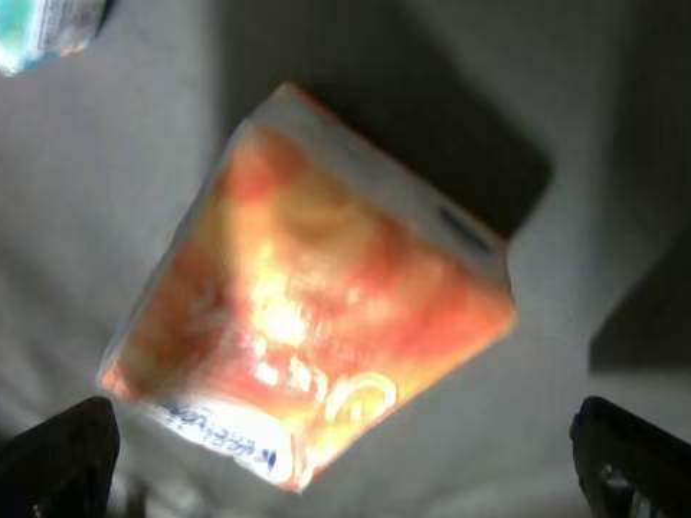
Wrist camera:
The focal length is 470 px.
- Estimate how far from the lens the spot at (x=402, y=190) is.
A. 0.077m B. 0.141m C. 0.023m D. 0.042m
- A.
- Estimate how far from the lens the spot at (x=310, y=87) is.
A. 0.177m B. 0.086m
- B.
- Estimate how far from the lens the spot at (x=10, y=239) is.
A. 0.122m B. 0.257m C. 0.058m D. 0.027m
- A.
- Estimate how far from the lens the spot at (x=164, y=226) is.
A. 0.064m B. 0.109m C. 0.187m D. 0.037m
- B.
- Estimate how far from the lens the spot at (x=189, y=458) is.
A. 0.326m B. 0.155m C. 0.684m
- B.
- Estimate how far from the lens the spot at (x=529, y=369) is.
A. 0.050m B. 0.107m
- B.
